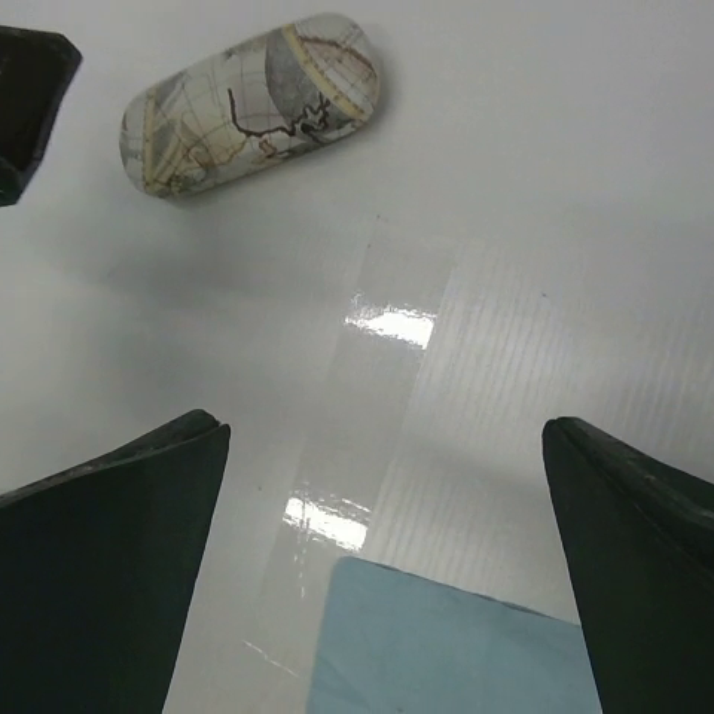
**Question:** Would you mind estimating how wide the oval map-patterned case located at <281, 95> is?
**Answer:** Around 63 mm.

**Question:** Camera distance of the oval map-patterned case located at <281, 95>?
**Answer:** Around 294 mm.

